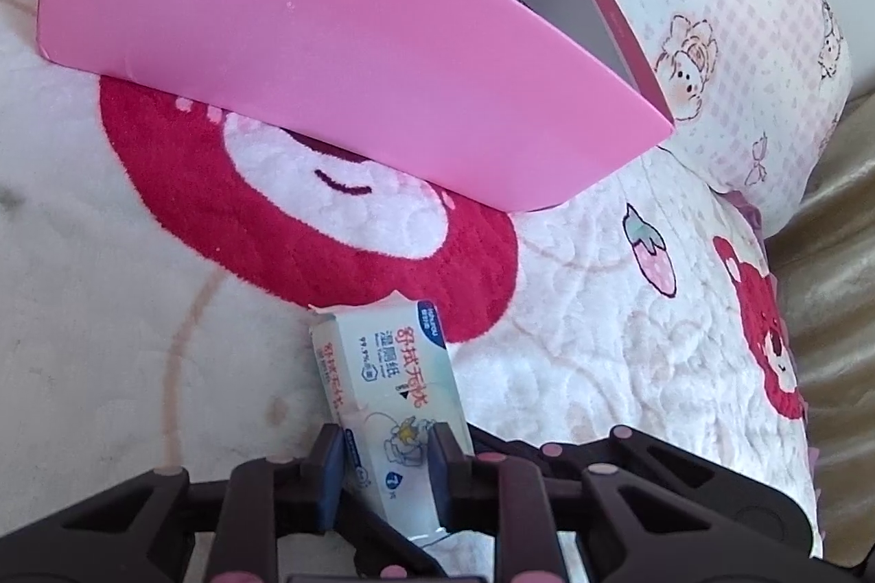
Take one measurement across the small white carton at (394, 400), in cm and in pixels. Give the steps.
Real size ≈ 8.0 cm
Edge pixels: (369, 304), (430, 540)
Apparent size = sqrt((430 - 369)^2 + (540 - 304)^2) = 244 px
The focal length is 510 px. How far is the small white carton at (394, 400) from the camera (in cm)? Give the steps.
Depth = focal length * real size / apparent size = 510 * 8.0 / 244 = 16.7 cm
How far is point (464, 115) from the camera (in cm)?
21.3
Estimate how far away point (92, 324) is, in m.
0.142
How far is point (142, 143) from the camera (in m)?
0.176
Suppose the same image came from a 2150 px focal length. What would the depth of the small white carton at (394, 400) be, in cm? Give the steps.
Depth = focal length * real size / apparent size = 2150 * 8.0 / 244 = 70.5 cm
